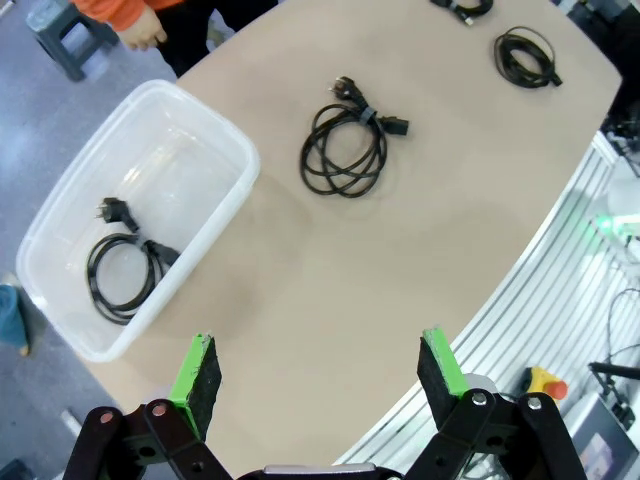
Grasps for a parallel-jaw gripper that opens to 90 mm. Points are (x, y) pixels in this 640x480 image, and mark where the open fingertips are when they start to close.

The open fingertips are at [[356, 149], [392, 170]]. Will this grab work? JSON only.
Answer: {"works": true}

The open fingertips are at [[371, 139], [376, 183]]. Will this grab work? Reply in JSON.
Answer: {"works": false, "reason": "too_narrow"}

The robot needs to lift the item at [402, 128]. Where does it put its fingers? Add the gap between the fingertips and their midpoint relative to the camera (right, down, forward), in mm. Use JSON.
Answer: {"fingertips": [[358, 151], [388, 171]], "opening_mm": 53, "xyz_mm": [81, -126, 519]}

